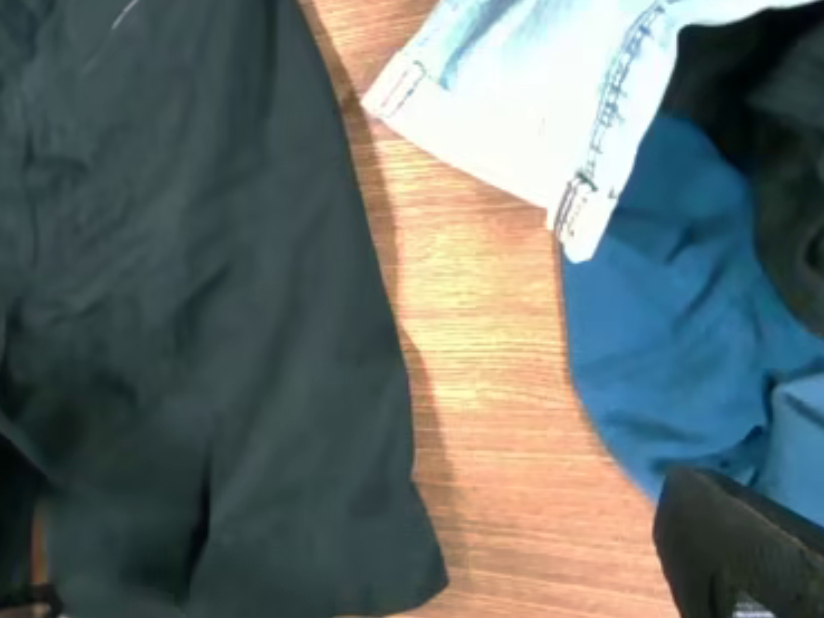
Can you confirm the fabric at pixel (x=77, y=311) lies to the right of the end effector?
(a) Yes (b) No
(b) No
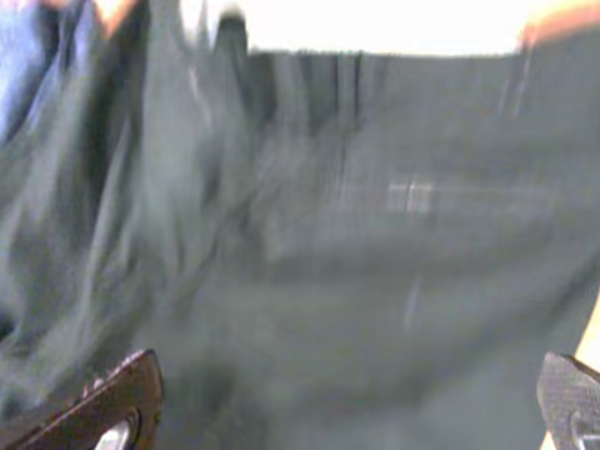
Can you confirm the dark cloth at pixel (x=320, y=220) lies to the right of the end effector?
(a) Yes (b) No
(b) No
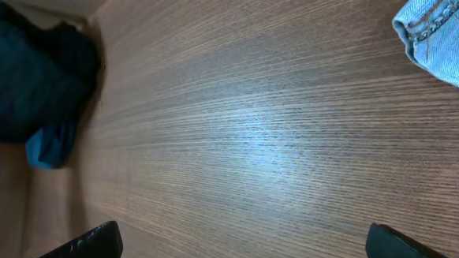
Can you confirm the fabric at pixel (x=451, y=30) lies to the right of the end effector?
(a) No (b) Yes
(b) Yes
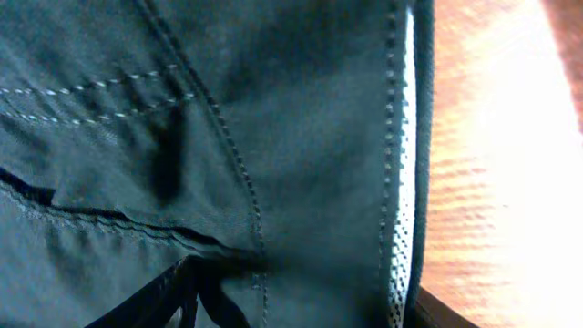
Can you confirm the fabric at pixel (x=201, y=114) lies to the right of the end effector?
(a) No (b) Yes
(a) No
